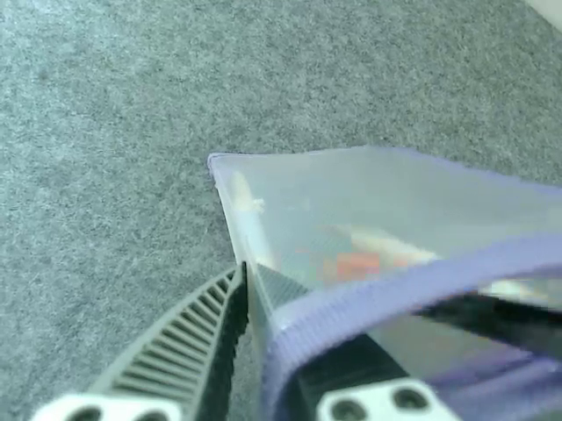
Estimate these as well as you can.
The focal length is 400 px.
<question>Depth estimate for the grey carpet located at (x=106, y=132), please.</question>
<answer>26 centimeters.</answer>
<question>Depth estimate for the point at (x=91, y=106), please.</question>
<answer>26 centimeters.</answer>
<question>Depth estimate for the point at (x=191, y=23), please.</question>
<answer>29 centimeters.</answer>
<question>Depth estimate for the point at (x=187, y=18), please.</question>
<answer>29 centimeters.</answer>
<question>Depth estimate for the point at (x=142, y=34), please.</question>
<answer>28 centimeters.</answer>
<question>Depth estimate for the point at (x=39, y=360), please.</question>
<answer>23 centimeters.</answer>
